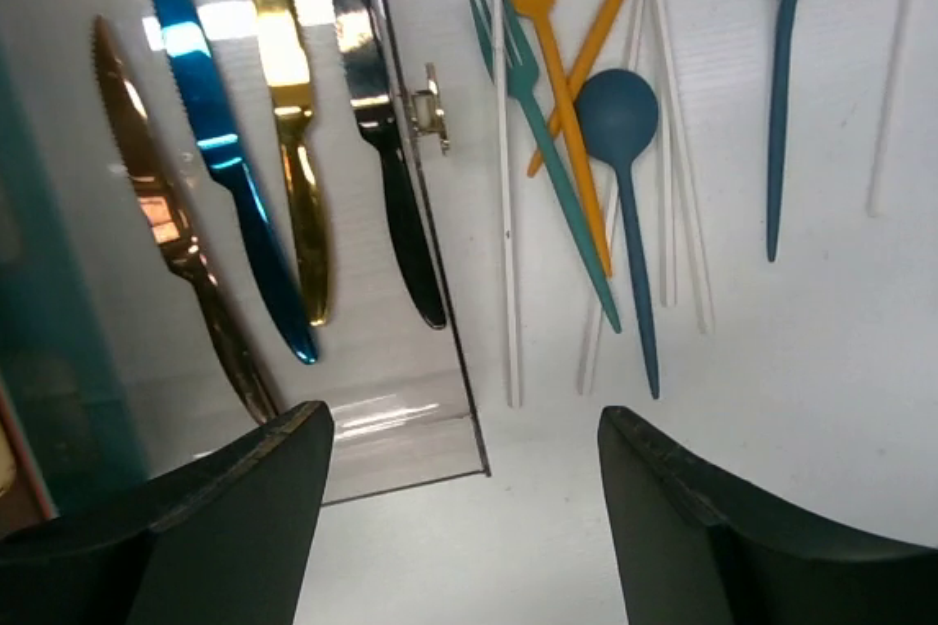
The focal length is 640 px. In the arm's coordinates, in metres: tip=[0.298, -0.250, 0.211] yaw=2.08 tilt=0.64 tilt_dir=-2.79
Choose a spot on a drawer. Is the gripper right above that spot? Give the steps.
Drawer: at (388, 408)
Where the gripper would land: (435, 283)
Offset right in the image ≈ -0.026 m
Offset up in the image ≈ -0.070 m
Image right, in the arm's axes = (cos(yaw), sin(yaw)) = (cos(2.08), sin(2.08)) = (-0.487, 0.873)
Image up, in the arm's axes = (-sin(yaw), cos(yaw)) = (-0.873, -0.487)
Move = offset right × image right + offset up × image up = -0.026 × (-0.487, 0.873) + (-0.070) × (-0.873, -0.487) = (0.074, 0.011) m
Target = tip + move = (0.298, -0.250) + (0.074, 0.011) = (0.372, -0.239) m
Length of the move = √(0.074² + 0.011²) = 0.075 m
Lined up (within 0.02 m)? 0.075 ≥ 0.02, so no
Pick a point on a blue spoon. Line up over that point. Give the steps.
Blue spoon: at (617, 113)
Where the gripper would land: (435, 283)
Offset right in the image ≈ 0.088 m
Offset up in the image ≈ 0.084 m
Image right, in the arm's axes = (cos(yaw), sin(yaw)) = (cos(2.08), sin(2.08)) = (-0.487, 0.873)
Image up, in the arm's axes = (-sin(yaw), cos(yaw)) = (-0.873, -0.487)
Move = offset right × image right + offset up × image up = 0.088 × (-0.487, 0.873) + 0.084 × (-0.873, -0.487) = (-0.116, 0.036) m
Target = tip + move = (0.298, -0.250) + (-0.116, 0.036) = (0.182, -0.214) m
Length of the move = √((-0.116)² + 0.036²) = 0.121 m
Lined up before moving (within 0.02 m)? 0.121 ≥ 0.02, so no
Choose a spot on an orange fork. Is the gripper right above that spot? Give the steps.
Orange fork: at (552, 72)
Where the gripper would land: (435, 283)
Offset right in the image ≈ 0.057 m
Offset up in the image ≈ 0.102 m
Image right, in the arm's axes = (cos(yaw), sin(yaw)) = (cos(2.08), sin(2.08)) = (-0.487, 0.873)
Image up, in the arm's axes = (-sin(yaw), cos(yaw)) = (-0.873, -0.487)
Move = offset right × image right + offset up × image up = 0.057 × (-0.487, 0.873) + 0.102 × (-0.873, -0.487) = (-0.117, 0.000) m
Target = tip + move = (0.298, -0.250) + (-0.117, 0.000) = (0.181, -0.250) m
Length of the move = √((-0.117)² + 0.000²) = 0.117 m
Lined up (within 0.02 m)? 0.117 ≥ 0.02, so no
